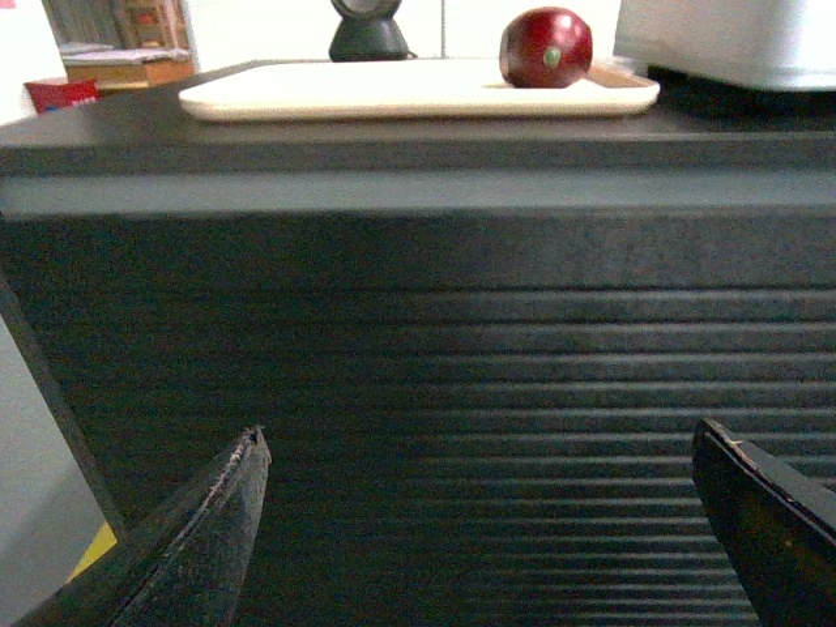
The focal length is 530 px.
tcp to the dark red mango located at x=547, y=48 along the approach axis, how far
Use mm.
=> 302 mm
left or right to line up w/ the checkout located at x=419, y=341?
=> left
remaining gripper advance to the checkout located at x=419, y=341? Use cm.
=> 19.9 cm
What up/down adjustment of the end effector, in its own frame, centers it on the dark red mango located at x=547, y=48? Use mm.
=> up 52 mm
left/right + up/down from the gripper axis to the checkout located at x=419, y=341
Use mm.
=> left 13 mm, down 103 mm
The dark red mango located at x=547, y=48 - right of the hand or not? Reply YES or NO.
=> YES
